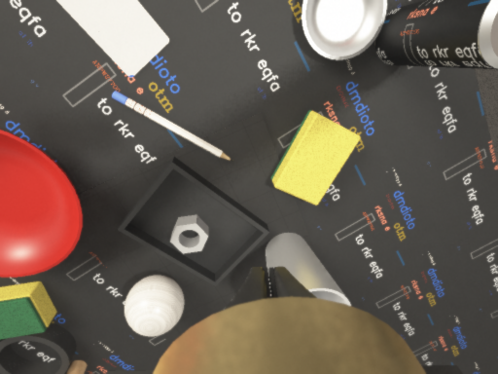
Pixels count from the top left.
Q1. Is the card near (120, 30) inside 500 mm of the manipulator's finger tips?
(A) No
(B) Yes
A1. B

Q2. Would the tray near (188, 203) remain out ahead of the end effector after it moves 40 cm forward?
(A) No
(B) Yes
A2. A

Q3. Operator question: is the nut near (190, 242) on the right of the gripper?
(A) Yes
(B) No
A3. B

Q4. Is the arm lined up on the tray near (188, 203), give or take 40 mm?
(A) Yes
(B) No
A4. B

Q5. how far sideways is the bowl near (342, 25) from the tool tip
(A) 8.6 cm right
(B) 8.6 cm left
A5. A

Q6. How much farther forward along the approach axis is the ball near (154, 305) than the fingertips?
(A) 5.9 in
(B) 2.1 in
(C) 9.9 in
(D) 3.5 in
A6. A

